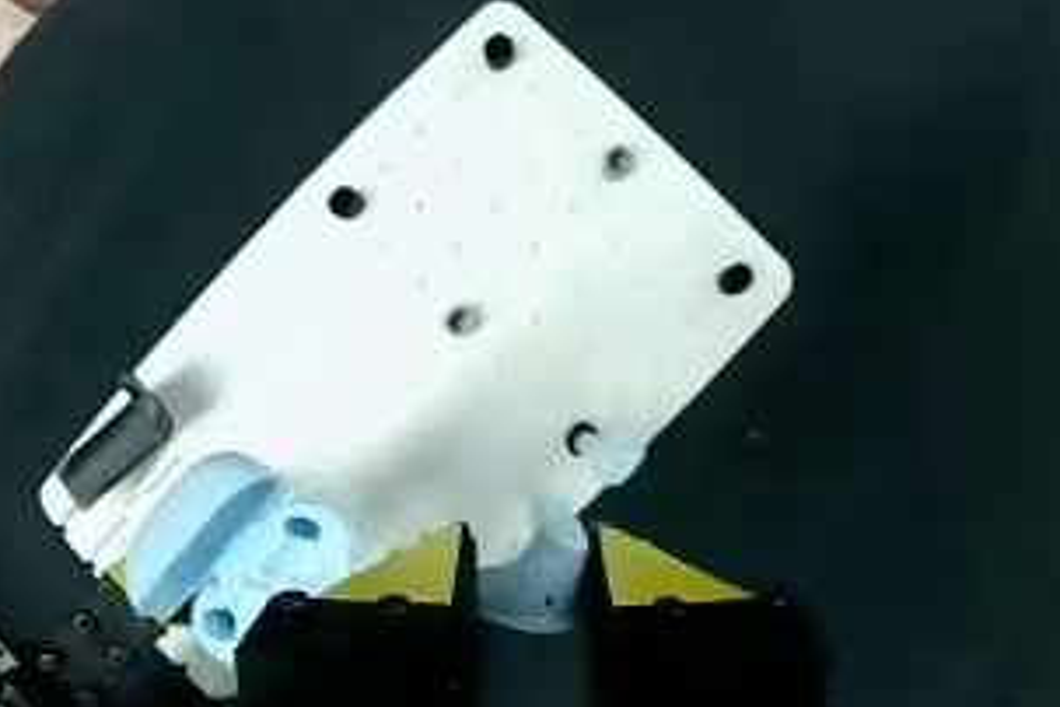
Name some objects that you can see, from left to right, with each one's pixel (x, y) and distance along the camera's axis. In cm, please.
light blue plastic part: [225, 495]; 13.3 cm
light blue plastic part: [306, 547]; 14.4 cm
white perforated board: [502, 257]; 26.8 cm
light blue plastic part: [610, 460]; 23.4 cm

